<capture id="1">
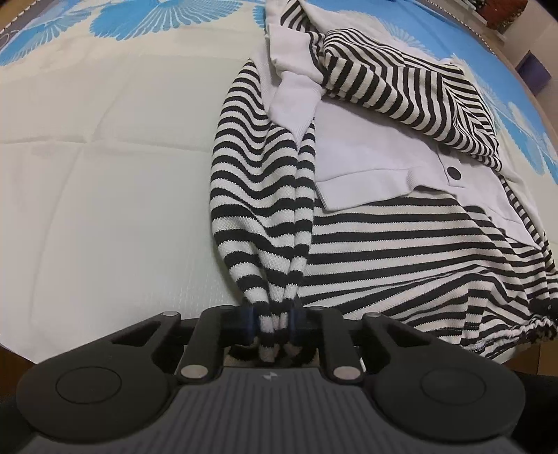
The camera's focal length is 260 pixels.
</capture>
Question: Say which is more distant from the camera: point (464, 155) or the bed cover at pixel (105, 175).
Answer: Point (464, 155)

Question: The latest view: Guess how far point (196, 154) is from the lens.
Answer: Approx. 0.204 meters

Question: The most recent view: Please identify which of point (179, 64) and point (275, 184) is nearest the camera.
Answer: Point (275, 184)

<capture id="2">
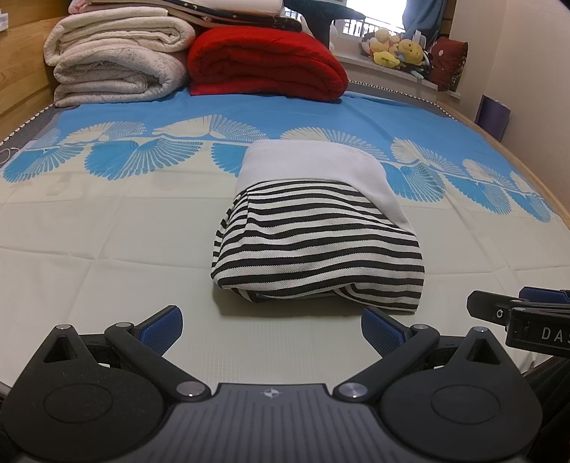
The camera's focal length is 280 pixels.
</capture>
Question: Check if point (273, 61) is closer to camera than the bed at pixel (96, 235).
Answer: Nope

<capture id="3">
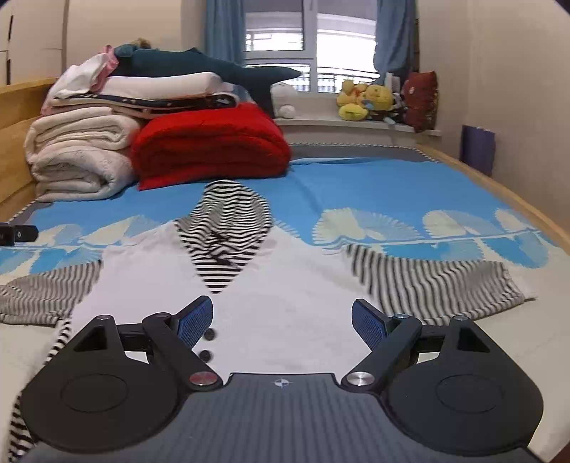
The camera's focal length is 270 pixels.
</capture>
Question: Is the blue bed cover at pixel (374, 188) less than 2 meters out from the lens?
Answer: Yep

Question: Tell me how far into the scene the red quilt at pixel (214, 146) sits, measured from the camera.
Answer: Approx. 0.821 meters

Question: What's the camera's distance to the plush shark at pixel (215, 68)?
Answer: Approx. 0.872 meters

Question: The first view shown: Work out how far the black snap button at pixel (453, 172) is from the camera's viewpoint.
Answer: Approx. 0.257 meters

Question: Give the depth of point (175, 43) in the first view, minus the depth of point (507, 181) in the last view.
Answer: -0.750 meters

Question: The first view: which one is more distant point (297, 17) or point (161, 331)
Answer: Point (297, 17)

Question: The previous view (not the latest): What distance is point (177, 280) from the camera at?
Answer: Approx. 0.302 meters

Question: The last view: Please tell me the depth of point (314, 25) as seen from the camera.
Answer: Approx. 1.653 meters

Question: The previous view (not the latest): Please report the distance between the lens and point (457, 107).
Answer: Approx. 1.398 meters

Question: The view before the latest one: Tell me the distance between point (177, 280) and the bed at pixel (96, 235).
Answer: Approx. 0.159 meters

